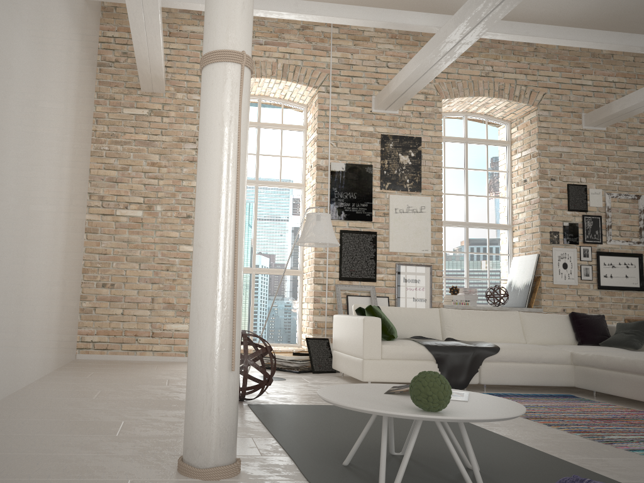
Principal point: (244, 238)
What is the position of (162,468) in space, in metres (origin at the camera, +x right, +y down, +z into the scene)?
(-0.37, 1.03, 2.51)

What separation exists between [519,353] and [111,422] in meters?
4.00

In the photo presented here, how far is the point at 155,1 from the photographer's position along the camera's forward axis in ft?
17.0

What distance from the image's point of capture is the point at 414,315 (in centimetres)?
616

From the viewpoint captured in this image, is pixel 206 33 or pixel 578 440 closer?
pixel 206 33

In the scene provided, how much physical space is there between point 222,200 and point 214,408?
913 mm

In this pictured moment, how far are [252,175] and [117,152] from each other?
6.51ft

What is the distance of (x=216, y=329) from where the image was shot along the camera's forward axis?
2.46 metres

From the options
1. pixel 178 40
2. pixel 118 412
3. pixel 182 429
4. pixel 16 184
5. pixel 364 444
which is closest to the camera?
pixel 364 444

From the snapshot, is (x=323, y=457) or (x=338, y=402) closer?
(x=338, y=402)

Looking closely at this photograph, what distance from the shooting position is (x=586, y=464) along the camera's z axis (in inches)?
112

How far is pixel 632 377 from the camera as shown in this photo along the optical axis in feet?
15.5

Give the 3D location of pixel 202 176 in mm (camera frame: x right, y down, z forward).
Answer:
(-195, -286, 2577)

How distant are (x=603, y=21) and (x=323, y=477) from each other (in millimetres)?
8010

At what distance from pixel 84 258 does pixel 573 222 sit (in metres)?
6.76

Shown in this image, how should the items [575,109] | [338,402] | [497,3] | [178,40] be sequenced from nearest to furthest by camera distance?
[338,402] < [497,3] < [178,40] < [575,109]

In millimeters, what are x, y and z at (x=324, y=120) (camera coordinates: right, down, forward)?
(1087, -1617, 7670)

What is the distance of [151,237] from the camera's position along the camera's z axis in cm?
722

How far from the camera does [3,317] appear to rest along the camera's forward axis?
13.1 feet

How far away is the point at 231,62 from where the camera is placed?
8.55 feet

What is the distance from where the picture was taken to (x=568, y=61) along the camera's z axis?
324 inches

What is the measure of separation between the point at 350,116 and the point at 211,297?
5823 mm

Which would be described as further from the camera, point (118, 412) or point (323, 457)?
point (118, 412)
